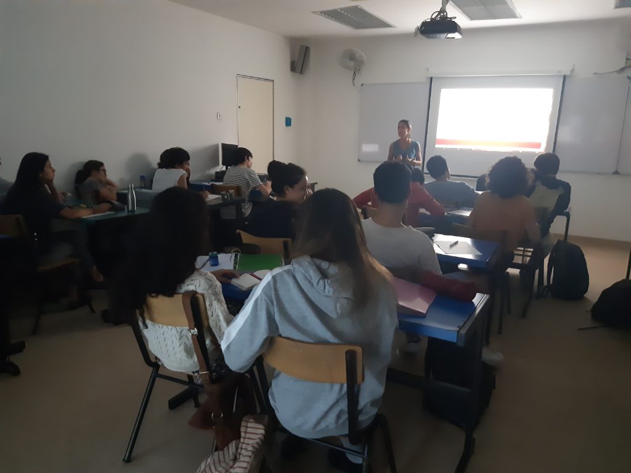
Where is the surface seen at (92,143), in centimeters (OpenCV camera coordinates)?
(-218, -91, 446)

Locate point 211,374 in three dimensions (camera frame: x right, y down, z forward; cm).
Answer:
(-39, 52, 172)

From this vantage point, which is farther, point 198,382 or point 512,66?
point 512,66

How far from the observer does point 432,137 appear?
6730 millimetres

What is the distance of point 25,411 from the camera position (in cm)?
225

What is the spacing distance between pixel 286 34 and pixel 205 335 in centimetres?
603

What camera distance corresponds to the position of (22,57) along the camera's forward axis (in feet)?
12.5

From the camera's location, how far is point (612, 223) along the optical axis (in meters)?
5.83

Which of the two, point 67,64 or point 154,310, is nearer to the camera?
point 154,310

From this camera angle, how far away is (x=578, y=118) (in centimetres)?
576

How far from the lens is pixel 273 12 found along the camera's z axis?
5.36 metres

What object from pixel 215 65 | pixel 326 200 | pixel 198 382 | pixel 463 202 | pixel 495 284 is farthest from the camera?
pixel 215 65

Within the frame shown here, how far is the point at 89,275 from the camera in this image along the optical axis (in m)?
3.67

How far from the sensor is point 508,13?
516cm

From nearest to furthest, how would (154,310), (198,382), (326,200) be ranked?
1. (326,200)
2. (154,310)
3. (198,382)

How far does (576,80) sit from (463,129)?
148cm

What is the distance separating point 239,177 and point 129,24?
187 cm

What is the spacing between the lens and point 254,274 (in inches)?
79.2

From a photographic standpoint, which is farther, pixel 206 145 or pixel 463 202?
pixel 206 145

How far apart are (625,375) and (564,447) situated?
3.06ft

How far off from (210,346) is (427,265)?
101 centimetres

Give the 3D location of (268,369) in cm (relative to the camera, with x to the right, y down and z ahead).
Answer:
(-27, 77, 264)

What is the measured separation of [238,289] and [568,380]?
1.97 m
